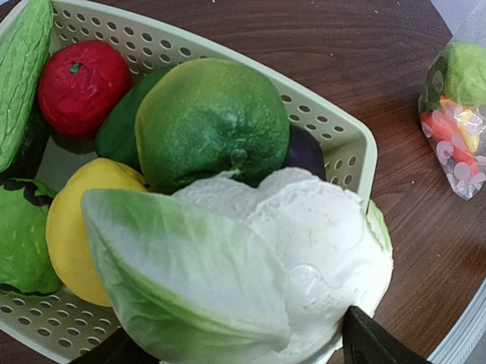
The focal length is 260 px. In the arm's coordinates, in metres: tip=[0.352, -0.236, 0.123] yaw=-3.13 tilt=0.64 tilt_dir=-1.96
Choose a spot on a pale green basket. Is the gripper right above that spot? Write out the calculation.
Pale green basket: pixel (61, 326)
Where the gripper would land: (252, 321)
Offset right in the image ~ -0.109 m
Offset up in the image ~ -0.032 m
Image right, in the arm's axes = (cos(yaw), sin(yaw)) = (cos(-3.13), sin(-3.13)) = (-1.000, -0.012)
Image up, in the arm's axes = (-sin(yaw), cos(yaw)) = (0.012, -1.000)
Move = offset right * image right + offset up * image up = -0.109 * (-1.000, -0.012) + (-0.032) * (0.012, -1.000) = (0.109, 0.033) m
Goal = tip + move = (0.352, -0.236) + (0.109, 0.033) = (0.461, -0.203) m
Distance to move = sqrt(0.109**2 + 0.033**2) = 0.114 m
Lined up (within 0.02 m)? 0.114 >= 0.02, so no
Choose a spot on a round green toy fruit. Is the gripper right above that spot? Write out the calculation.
Round green toy fruit: pixel (211, 119)
Where the gripper would land: (252, 321)
Offset right in the image ~ -0.019 m
Offset up in the image ~ 0.078 m
Image right, in the arm's axes = (cos(yaw), sin(yaw)) = (cos(-3.13), sin(-3.13)) = (-1.000, -0.012)
Image up, in the arm's axes = (-sin(yaw), cos(yaw)) = (0.012, -1.000)
Move = offset right * image right + offset up * image up = -0.019 * (-1.000, -0.012) + 0.078 * (0.012, -1.000) = (0.020, -0.078) m
Goal = tip + move = (0.352, -0.236) + (0.020, -0.078) = (0.372, -0.314) m
Distance to move = sqrt(0.020**2 + (-0.078)**2) = 0.081 m
Lined up (within 0.02 m)? 0.081 >= 0.02, so no
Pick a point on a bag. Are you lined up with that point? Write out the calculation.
Bag: pixel (452, 98)
Where the gripper would land: (252, 321)
Offset right in the image ~ 0.250 m
Offset up in the image ~ 0.177 m
Image right, in the arm's axes = (cos(yaw), sin(yaw)) = (cos(-3.13), sin(-3.13)) = (-1.000, -0.012)
Image up, in the arm's axes = (-sin(yaw), cos(yaw)) = (0.012, -1.000)
Move = offset right * image right + offset up * image up = 0.250 * (-1.000, -0.012) + 0.177 * (0.012, -1.000) = (-0.248, -0.180) m
Goal = tip + move = (0.352, -0.236) + (-0.248, -0.180) = (0.104, -0.416) m
Distance to move = sqrt((-0.248)**2 + (-0.180)**2) = 0.306 m
Lined up (within 0.02 m)? 0.306 >= 0.02, so no
